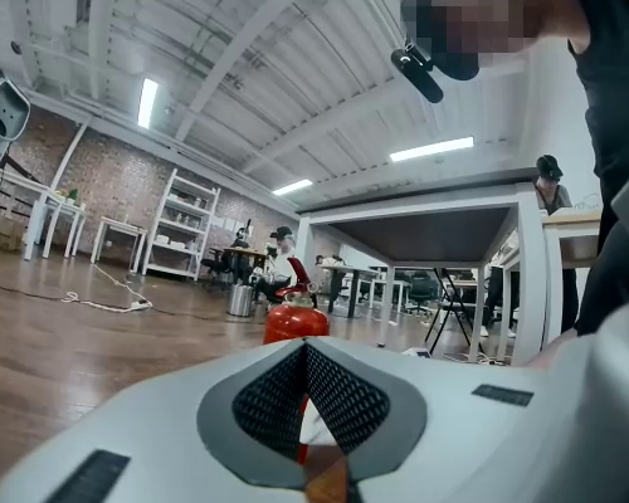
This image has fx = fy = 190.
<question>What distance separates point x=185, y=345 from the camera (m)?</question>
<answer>0.839</answer>
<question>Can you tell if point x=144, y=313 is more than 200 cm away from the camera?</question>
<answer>No</answer>
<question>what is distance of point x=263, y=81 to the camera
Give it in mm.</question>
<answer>2050</answer>
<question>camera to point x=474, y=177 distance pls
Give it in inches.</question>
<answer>14.9</answer>
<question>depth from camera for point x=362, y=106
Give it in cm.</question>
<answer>210.6</answer>
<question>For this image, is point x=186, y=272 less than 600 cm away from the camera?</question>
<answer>Yes</answer>
